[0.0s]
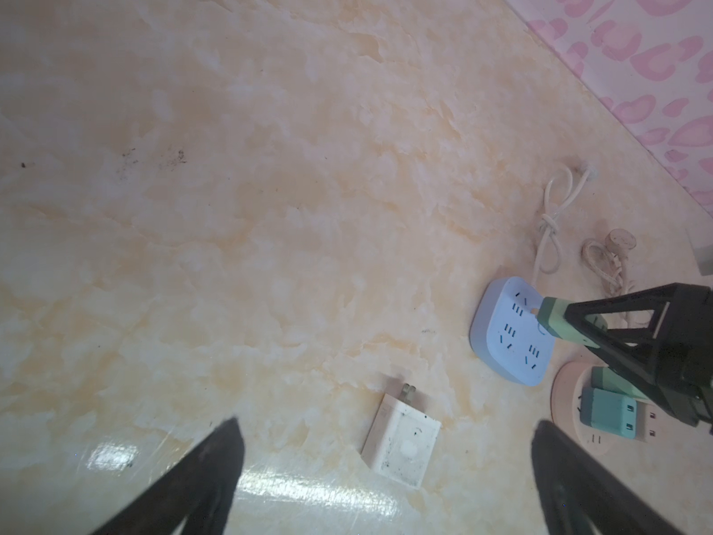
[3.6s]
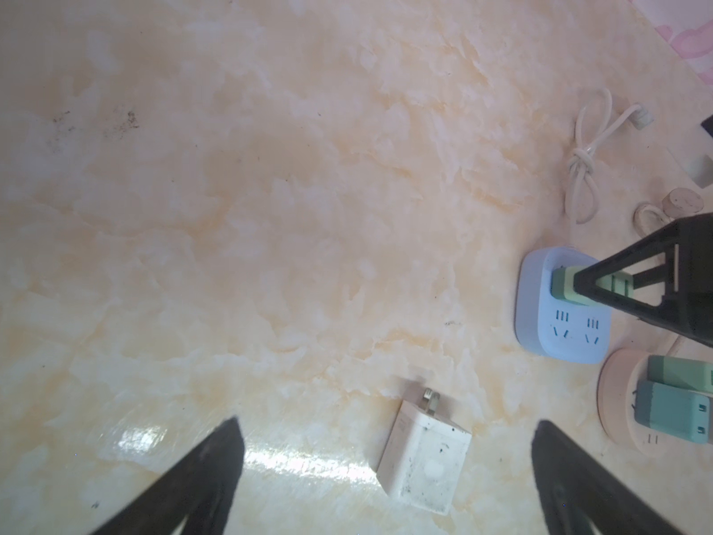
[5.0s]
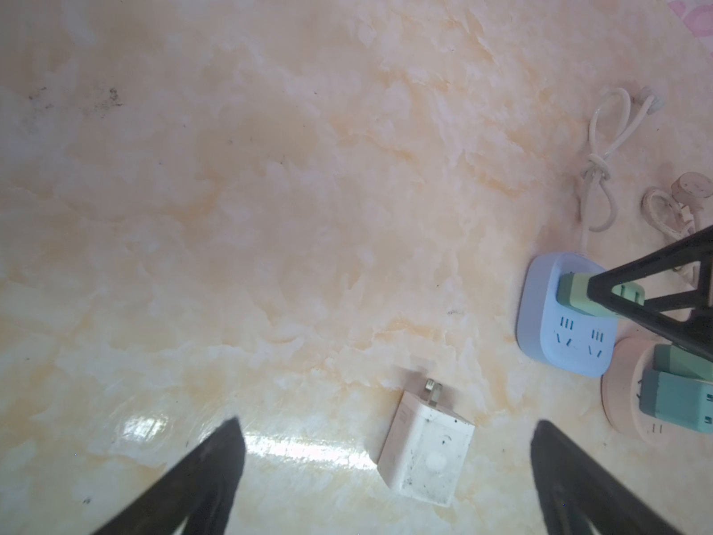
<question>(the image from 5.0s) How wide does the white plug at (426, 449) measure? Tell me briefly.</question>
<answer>The white plug at (426, 449) has a width of 5.9 cm.</answer>
